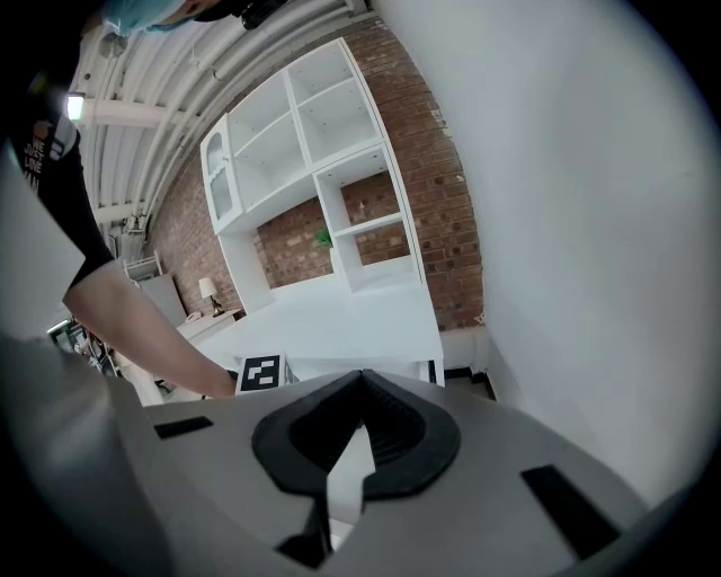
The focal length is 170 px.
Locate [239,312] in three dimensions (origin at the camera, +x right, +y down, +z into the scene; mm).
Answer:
(-1148, 248, 1397)

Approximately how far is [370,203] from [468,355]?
105.2 centimetres

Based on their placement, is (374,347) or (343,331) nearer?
(374,347)

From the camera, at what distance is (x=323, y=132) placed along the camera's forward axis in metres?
0.68

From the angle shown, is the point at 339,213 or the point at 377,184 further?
the point at 377,184

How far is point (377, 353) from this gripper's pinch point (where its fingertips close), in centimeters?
22.1

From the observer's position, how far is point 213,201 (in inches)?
28.67

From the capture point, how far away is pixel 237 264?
90.5 centimetres

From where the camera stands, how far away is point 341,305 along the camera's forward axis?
2.044 ft

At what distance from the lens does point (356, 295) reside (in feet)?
2.22

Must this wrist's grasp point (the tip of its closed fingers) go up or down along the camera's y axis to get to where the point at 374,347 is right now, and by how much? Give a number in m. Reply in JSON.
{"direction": "down", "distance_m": 0.071}

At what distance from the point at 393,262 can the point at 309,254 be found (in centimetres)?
53.2

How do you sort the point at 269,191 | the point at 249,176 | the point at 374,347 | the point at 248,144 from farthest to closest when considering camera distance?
the point at 269,191 > the point at 249,176 > the point at 248,144 > the point at 374,347

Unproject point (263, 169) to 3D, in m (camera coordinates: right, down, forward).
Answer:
(-0.579, -0.689, 0.807)

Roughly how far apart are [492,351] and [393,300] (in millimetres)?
722

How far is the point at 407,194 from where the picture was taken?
2.540ft

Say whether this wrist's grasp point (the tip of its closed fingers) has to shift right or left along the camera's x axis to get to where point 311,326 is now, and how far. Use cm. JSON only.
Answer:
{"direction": "left", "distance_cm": 15.3}

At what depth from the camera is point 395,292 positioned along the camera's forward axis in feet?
1.91

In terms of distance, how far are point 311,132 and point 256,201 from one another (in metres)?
0.44

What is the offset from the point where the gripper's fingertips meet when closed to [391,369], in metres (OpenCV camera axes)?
(0.073, 0.128, 0.243)

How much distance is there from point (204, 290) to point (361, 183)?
1.66m

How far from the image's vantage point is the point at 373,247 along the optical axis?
2.976ft

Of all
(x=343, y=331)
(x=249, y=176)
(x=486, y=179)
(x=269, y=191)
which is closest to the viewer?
(x=343, y=331)

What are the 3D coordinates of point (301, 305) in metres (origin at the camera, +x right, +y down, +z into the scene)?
(-0.288, 0.094, 0.788)

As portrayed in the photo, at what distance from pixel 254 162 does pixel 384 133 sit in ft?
2.48

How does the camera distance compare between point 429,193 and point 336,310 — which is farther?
point 429,193

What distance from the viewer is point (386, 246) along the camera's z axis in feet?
2.90
